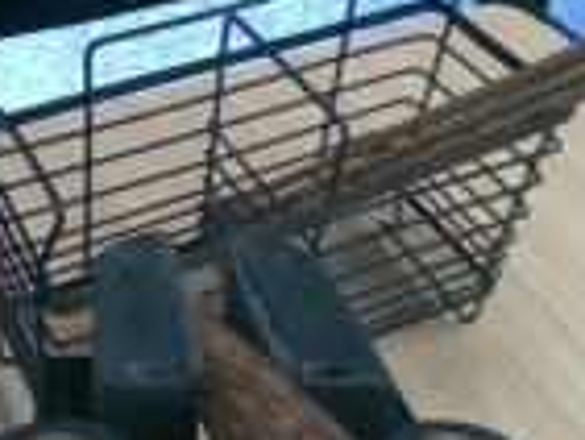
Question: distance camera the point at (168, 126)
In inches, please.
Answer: The camera is 20.2in from the point at (168, 126).

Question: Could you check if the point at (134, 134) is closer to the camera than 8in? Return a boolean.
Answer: false

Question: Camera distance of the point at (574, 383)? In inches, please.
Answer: Somewhere near 16.6in.

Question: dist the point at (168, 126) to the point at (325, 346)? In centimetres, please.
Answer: About 44.0cm, straight-line.

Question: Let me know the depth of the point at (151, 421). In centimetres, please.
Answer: 7.7cm, roughly.

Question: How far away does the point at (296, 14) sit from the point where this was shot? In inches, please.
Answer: 60.7in or so.

